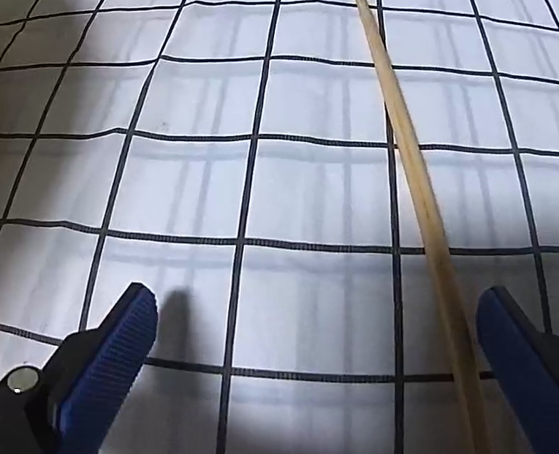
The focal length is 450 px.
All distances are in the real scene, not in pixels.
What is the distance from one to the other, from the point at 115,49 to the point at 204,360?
0.140m

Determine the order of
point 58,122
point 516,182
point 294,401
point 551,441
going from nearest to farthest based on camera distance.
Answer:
1. point 551,441
2. point 294,401
3. point 516,182
4. point 58,122

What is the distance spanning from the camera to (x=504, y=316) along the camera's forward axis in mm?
94

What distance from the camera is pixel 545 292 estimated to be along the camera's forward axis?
0.122m

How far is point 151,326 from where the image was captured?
11.4cm

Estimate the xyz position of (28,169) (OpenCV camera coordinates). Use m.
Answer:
(-0.099, -0.019, 0.155)

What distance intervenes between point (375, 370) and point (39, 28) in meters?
0.222

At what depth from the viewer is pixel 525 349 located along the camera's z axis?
8.2 centimetres

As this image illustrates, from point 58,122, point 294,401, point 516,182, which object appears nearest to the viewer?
point 294,401

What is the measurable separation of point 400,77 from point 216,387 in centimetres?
12.8

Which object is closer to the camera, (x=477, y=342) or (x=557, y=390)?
(x=557, y=390)

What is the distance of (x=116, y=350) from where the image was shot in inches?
3.67

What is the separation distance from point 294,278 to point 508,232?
7.0cm

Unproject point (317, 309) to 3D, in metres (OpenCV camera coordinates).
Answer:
(0.011, 0.024, 0.126)

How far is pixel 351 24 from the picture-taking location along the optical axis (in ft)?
0.580

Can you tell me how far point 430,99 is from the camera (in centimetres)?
15.7

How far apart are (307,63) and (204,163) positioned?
0.059 meters

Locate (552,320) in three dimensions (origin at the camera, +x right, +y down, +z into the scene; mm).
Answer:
(82, 31, 117)

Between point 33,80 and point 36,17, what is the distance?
2.09 inches

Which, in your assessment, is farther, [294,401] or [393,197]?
[393,197]

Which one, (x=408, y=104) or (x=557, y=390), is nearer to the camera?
(x=557, y=390)

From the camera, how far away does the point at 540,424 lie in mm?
71

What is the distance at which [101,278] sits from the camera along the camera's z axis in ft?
0.442
